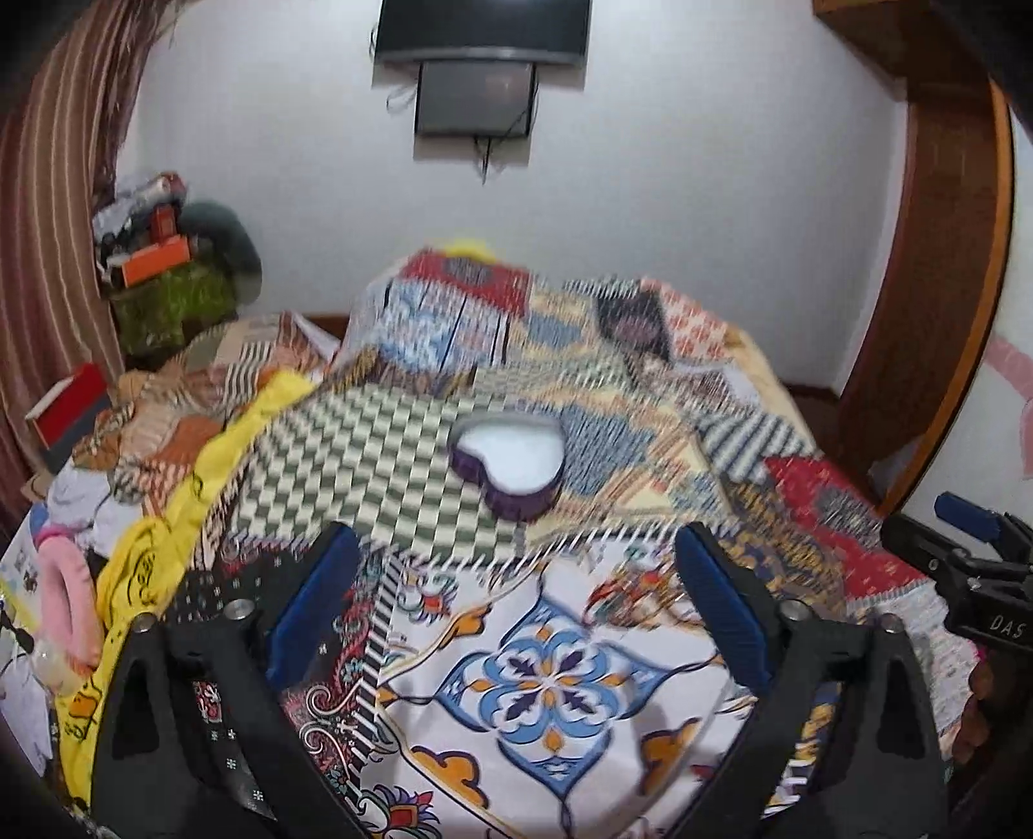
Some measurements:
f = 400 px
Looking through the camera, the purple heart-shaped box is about 12.8 inches away.
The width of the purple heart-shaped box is 3.6 inches.
